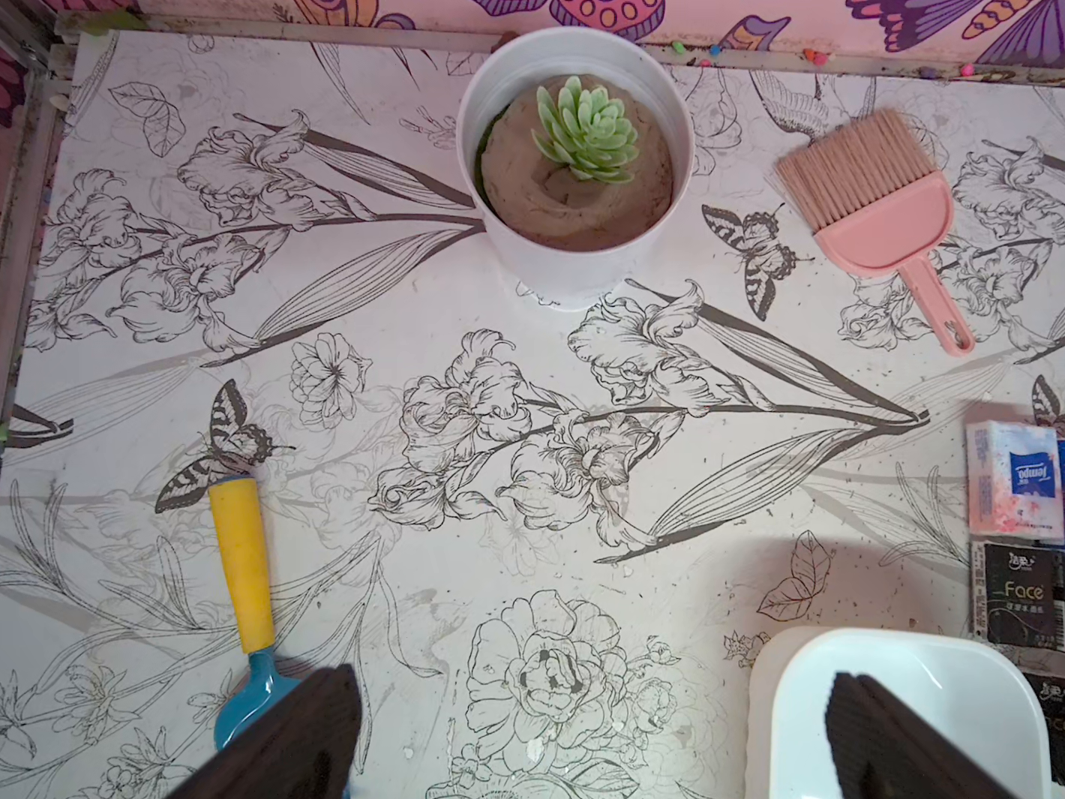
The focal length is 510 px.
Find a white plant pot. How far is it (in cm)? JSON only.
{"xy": [567, 277], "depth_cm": 29.9}
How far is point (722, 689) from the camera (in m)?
0.341
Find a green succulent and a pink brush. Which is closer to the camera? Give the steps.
Green succulent: pixel (586, 139), depth: about 26.6 cm
Pink brush: pixel (867, 187), depth: about 40.6 cm
Comparison: 26.6 < 40.6
Answer: green succulent
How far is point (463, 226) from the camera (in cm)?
38.2
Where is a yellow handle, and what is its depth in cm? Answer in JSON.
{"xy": [237, 493], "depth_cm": 31.9}
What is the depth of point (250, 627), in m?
0.310
